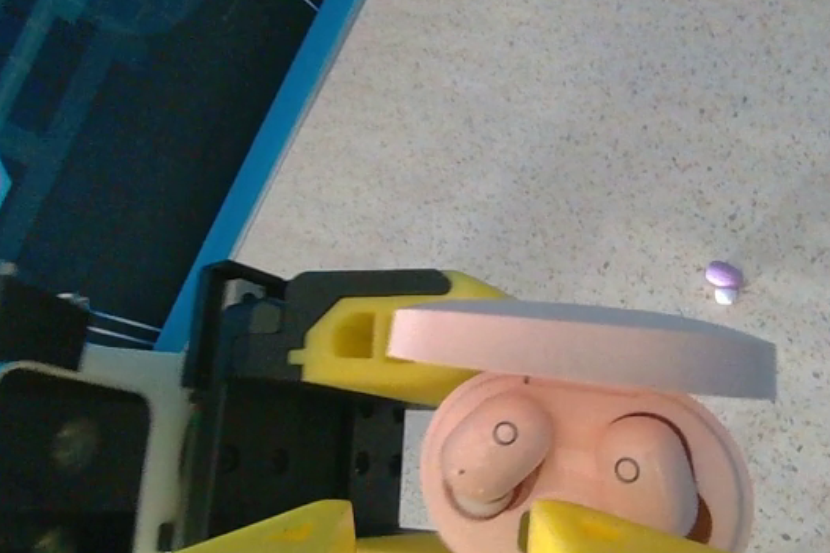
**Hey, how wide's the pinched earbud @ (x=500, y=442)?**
1.5cm

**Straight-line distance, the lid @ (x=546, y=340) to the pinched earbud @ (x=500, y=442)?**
2.9cm

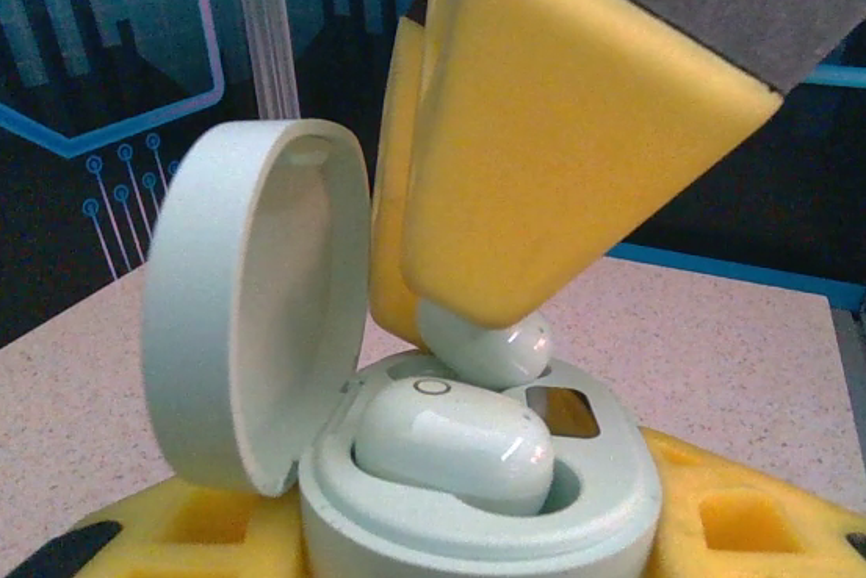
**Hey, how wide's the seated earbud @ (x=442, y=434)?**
1.2cm

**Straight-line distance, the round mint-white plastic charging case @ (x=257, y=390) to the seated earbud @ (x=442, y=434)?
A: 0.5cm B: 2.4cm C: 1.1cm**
B

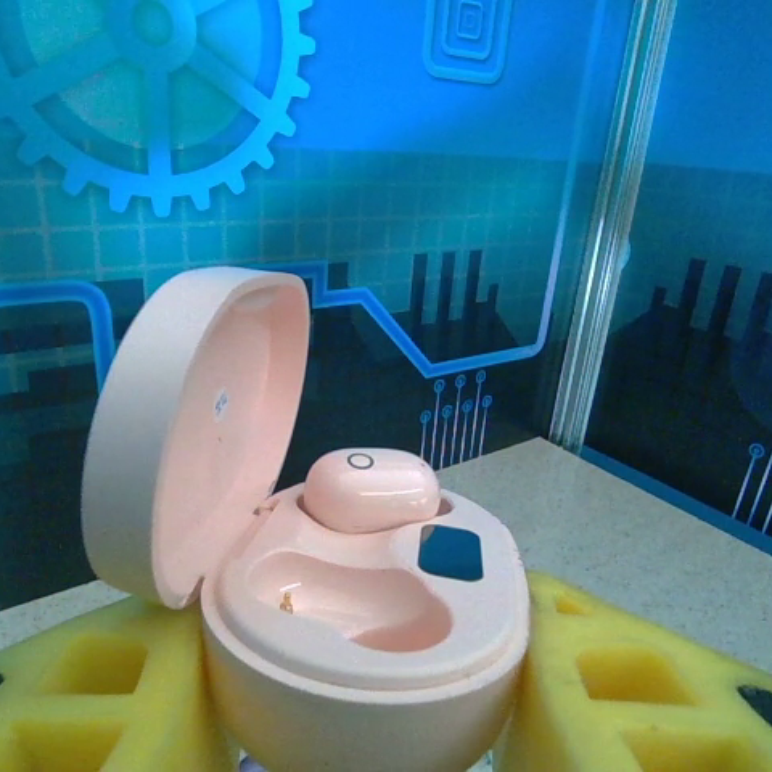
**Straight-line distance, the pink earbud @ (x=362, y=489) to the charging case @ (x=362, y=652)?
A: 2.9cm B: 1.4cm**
A

